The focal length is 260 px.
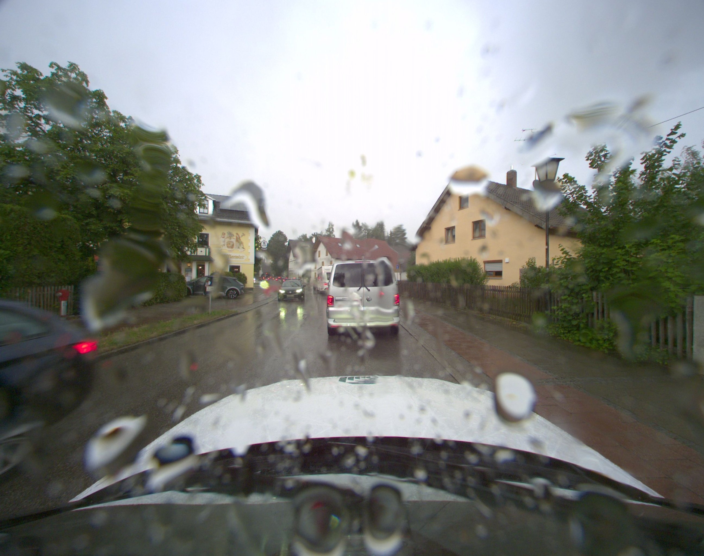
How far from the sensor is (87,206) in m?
9.62

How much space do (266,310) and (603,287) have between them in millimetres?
12245

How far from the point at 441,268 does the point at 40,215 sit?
14.6 m

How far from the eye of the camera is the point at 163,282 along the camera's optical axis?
13.4 metres

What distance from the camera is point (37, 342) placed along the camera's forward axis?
2299 millimetres

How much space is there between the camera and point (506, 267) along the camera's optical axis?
15.4m

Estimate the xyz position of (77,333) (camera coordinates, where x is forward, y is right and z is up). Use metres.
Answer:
(2.67, -2.83, -0.57)

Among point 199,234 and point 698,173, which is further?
point 199,234

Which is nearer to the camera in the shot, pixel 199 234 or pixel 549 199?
pixel 549 199

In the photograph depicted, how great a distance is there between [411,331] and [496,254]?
40.6ft

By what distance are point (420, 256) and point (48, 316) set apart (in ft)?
72.0

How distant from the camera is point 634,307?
14.8 feet

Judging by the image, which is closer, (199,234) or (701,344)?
(701,344)

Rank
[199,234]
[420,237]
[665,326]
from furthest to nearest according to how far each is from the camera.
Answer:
[420,237]
[199,234]
[665,326]

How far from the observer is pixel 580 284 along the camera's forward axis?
5.60 m

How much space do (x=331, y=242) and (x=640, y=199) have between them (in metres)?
47.6

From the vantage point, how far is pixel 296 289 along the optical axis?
18.1m

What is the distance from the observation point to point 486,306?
30.5ft

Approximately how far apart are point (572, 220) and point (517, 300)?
275cm

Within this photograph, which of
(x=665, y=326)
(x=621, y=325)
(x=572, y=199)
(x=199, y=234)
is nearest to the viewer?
(x=665, y=326)

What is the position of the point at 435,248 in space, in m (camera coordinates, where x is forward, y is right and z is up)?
(20.98, 6.24, 2.21)

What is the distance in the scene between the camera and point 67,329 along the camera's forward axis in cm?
257

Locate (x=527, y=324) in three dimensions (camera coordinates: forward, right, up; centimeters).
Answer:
(711, 459, -129)
